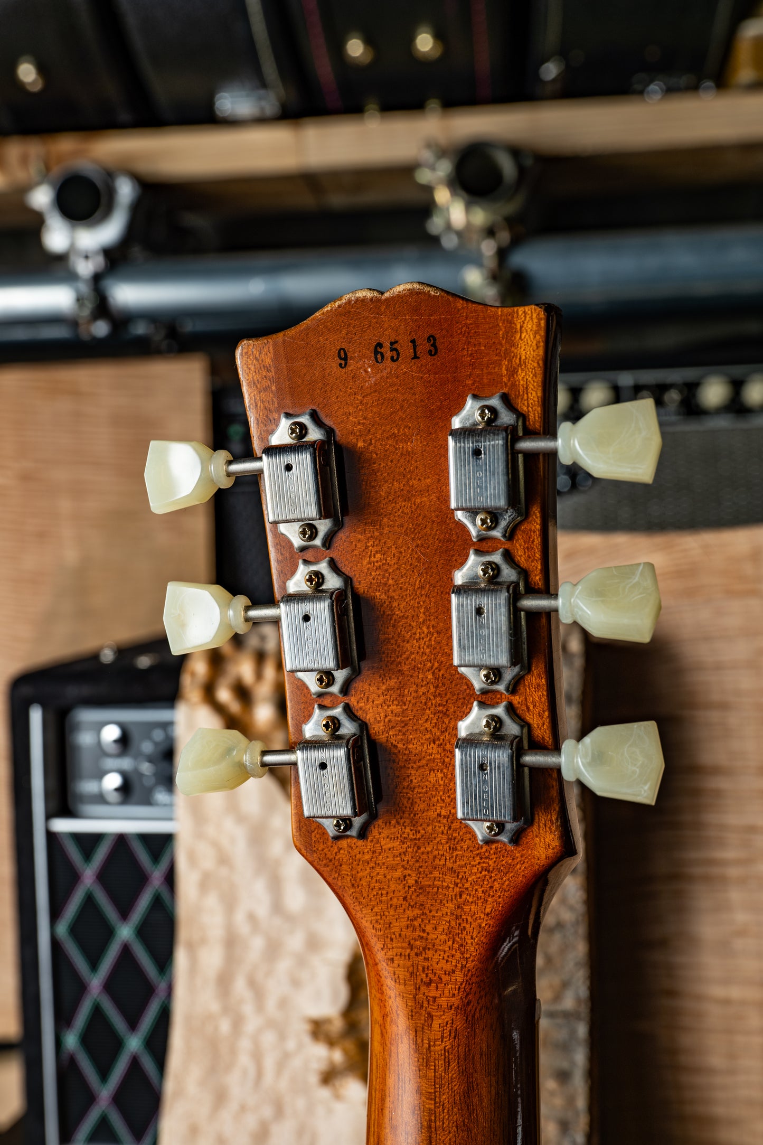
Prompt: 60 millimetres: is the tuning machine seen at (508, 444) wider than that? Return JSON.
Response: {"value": false}

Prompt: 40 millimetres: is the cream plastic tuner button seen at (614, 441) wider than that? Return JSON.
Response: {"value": false}

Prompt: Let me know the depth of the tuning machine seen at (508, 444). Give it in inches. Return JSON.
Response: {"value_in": 13.4}

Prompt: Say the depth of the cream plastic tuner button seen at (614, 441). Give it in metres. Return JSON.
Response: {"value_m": 0.339}

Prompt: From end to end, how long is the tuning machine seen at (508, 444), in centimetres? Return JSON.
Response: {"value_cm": 5.2}

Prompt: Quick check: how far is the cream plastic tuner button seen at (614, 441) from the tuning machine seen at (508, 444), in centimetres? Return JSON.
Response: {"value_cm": 2.6}

